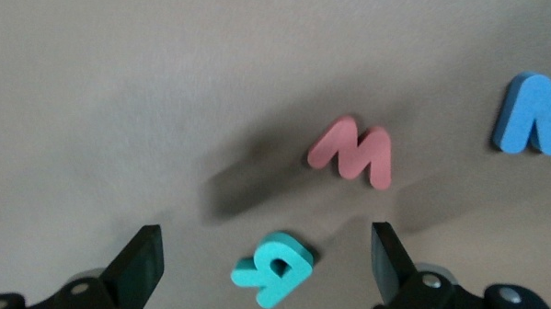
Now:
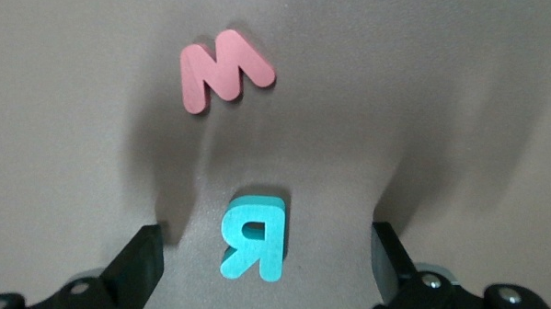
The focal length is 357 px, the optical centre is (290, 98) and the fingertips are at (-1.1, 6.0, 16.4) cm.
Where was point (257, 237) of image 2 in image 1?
[276, 270]
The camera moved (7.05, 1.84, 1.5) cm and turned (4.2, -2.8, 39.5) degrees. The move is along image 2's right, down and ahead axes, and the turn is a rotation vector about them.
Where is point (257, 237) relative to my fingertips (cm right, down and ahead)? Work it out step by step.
Match in image 1: (276, 270)
Lens distortion: small
Without the rotation = (276, 270) rotated by (-4.2, 2.8, -39.5) degrees = (418, 265)
Parallax in x = 418 − 257 = 161 px
Pixels from centre = 418 − 290 = 128 px
Depth = (focal length × move right − pixels from centre × move ahead) ÷ parallax = (357 × 7.05 − 128 × 1.5) ÷ 161 = (2516.85 − 192) ÷ 161 = 2324.85 ÷ 161 = 14.4 cm
Right of the camera = (x − centre x) × depth ÷ focal length = (257 − 290) × 14.4 ÷ 357 = -1.3 cm
Down from the camera = (y − centre y) × depth ÷ focal length = (237 − 98) × 14.4 ÷ 357 = 5.6 cm
From the fingertips = (right, down, depth) − fingertips = (-1.3, 5.6, 14.4) − (-1.1, 6.0, 16.4) = (-0.2, -0.4, -2.0) cm
Between the fingers? yes
